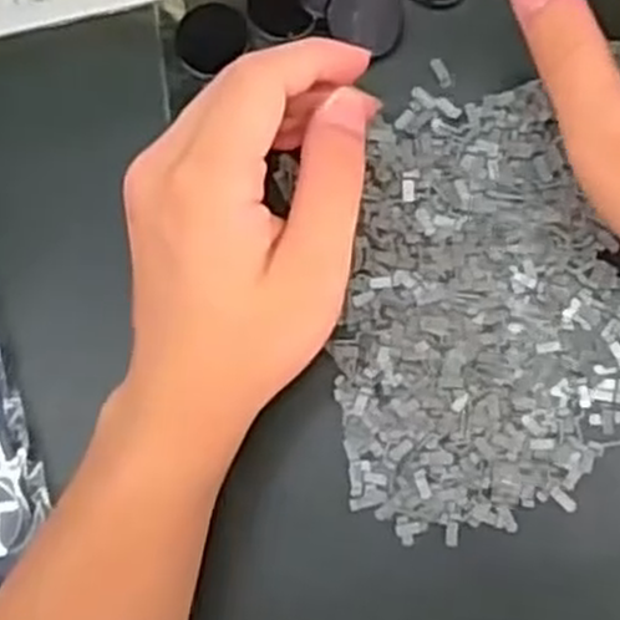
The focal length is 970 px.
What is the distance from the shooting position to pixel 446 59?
1.289 ft

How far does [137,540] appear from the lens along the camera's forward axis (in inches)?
13.09

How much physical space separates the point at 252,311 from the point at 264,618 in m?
0.138

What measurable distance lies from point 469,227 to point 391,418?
81mm

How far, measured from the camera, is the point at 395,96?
39.1 centimetres

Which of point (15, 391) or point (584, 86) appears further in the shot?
point (15, 391)

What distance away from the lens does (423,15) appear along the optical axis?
0.396 m

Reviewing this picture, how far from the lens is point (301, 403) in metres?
0.387

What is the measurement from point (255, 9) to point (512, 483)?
0.704 feet

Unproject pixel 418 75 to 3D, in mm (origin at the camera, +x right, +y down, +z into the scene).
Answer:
(44, -93, 393)

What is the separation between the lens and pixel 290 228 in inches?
12.96

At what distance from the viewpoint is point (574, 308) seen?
373 millimetres

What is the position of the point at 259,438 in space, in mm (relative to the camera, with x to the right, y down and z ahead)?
(-20, 52, 389)

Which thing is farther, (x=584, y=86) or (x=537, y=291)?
(x=537, y=291)

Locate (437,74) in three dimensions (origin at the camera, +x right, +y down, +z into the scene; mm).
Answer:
(51, -94, 392)

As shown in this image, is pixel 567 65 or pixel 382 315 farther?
pixel 382 315

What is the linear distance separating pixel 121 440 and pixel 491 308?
149 mm

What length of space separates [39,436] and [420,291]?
0.550 ft

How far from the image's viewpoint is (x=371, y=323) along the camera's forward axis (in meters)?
0.382

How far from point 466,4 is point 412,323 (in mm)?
129

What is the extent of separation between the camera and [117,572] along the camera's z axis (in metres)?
0.331
